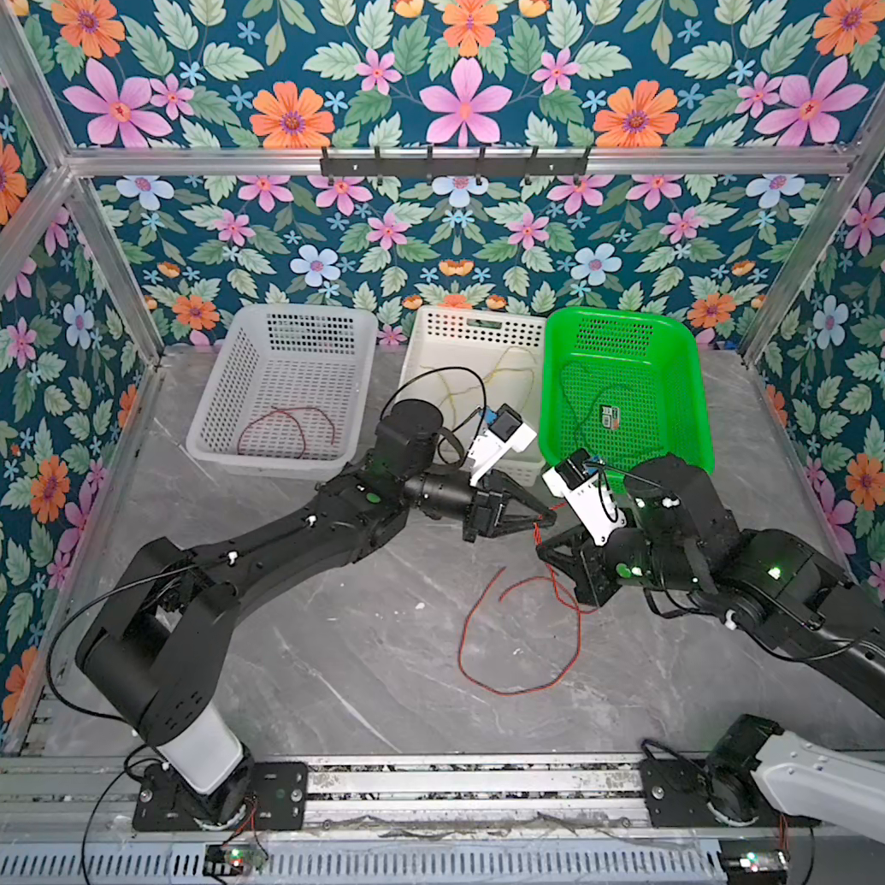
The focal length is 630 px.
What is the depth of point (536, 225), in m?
1.054
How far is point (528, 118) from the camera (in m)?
0.909
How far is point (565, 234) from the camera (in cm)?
106.9
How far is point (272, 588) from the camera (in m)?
0.529
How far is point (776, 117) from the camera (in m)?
0.907
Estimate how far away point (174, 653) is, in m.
0.450
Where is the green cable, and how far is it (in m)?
(578, 420), 1.105 m
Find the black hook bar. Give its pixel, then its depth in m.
(377, 167), 0.934 m
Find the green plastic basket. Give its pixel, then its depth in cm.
(627, 387), 115.8 cm
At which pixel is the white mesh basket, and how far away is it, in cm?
(290, 386), 115.6 cm
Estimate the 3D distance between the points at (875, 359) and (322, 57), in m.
0.909
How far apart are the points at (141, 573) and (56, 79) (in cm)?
76.1
